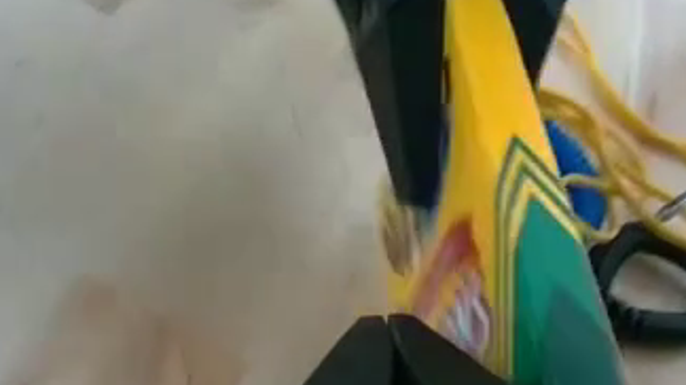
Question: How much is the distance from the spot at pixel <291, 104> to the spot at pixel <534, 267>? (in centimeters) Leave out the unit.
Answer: 13.0

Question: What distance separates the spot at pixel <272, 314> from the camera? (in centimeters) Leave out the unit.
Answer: 16.3

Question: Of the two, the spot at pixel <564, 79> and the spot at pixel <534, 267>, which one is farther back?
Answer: spot at pixel <564, 79>

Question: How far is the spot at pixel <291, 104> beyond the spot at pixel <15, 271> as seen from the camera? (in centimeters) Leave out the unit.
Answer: 6.4

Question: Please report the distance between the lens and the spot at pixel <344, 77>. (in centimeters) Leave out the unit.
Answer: 22.8

